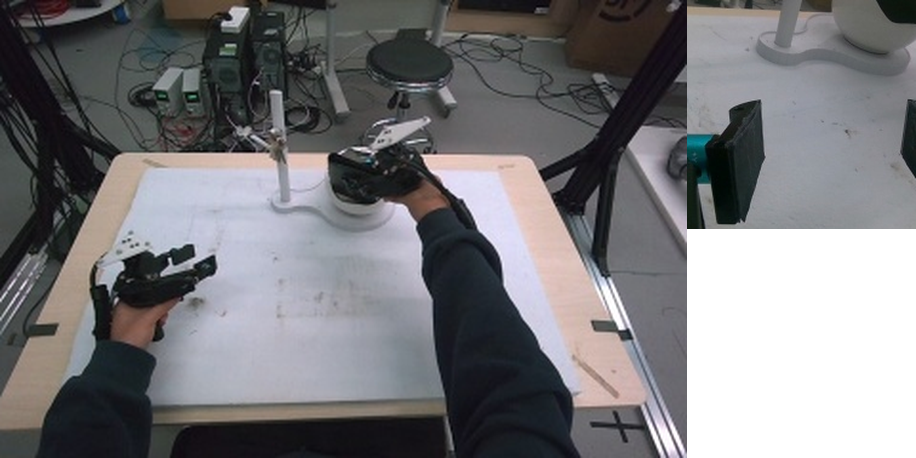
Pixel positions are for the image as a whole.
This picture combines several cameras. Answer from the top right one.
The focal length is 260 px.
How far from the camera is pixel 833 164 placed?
20.8 cm

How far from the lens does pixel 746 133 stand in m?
0.09

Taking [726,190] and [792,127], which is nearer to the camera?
[726,190]

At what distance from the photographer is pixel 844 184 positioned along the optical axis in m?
0.20

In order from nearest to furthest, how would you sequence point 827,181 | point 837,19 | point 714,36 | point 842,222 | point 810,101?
1. point 842,222
2. point 827,181
3. point 810,101
4. point 714,36
5. point 837,19

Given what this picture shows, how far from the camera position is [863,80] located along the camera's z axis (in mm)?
332

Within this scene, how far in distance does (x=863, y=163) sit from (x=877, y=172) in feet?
0.05

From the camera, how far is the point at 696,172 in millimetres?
70

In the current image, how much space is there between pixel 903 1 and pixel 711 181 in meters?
0.30

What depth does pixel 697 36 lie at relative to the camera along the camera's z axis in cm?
30.6

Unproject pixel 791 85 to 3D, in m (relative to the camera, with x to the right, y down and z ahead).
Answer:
(-0.010, -0.031, 0.280)

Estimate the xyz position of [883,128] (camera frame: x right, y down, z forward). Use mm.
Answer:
(84, 15, 263)

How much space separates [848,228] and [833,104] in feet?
0.44

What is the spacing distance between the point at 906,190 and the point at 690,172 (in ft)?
0.61

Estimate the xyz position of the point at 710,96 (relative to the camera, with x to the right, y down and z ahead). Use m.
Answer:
(-0.079, -0.016, 0.234)

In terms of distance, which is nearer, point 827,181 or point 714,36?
point 827,181

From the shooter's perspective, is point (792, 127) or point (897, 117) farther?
point (897, 117)

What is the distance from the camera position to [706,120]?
0.21 metres

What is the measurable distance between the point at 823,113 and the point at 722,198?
0.614ft

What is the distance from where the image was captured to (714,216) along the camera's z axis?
149mm

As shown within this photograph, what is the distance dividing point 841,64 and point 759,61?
112mm

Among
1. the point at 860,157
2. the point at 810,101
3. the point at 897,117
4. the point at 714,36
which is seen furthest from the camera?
the point at 714,36

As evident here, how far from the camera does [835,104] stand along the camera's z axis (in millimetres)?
273
